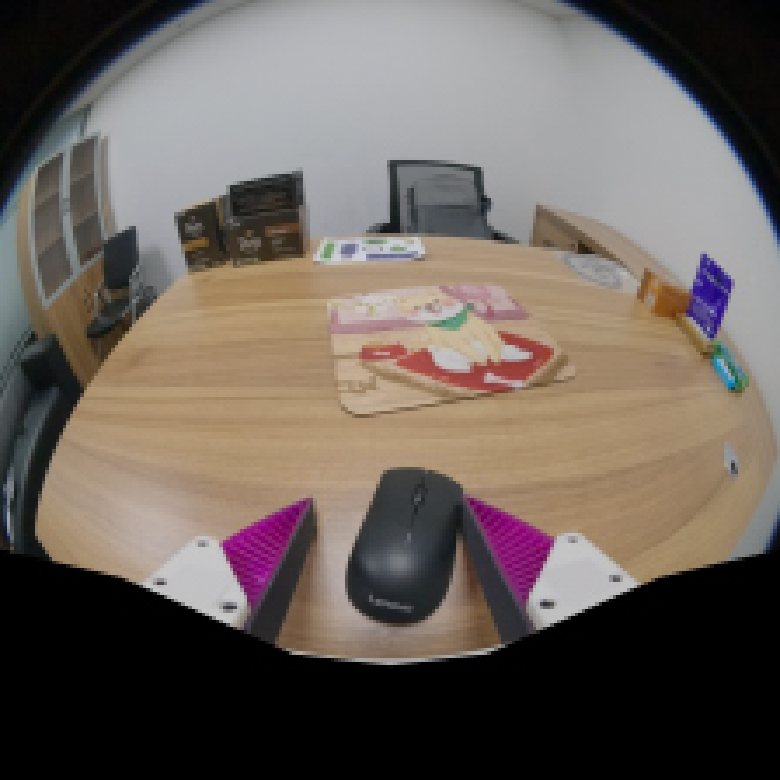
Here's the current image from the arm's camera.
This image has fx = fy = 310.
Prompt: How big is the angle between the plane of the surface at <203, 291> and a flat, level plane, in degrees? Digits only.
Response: 0

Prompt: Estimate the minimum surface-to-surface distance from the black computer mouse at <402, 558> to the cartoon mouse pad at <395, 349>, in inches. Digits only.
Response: 2.5

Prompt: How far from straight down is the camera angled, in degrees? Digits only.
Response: 44

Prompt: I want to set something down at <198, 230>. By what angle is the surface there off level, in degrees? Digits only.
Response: 89

